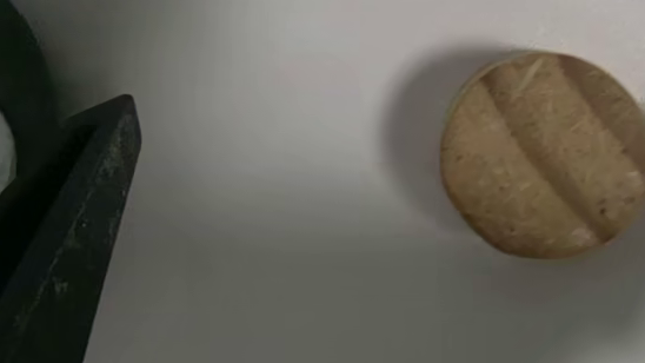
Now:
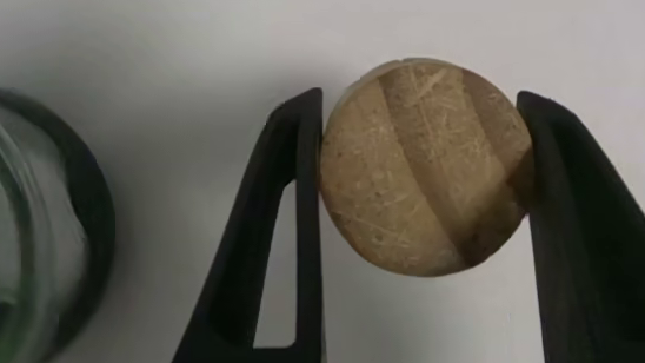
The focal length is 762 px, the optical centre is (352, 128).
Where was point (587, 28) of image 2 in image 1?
out of view
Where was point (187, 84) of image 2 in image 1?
out of view
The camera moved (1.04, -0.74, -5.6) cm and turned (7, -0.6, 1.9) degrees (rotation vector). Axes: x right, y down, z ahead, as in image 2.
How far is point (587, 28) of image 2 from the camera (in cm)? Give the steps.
In image 1: out of view, so can't triangulate
Depth by eye ~ 19.0 cm
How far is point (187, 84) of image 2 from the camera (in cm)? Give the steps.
In image 1: out of view, so can't triangulate
Depth by eye ~ 20.7 cm
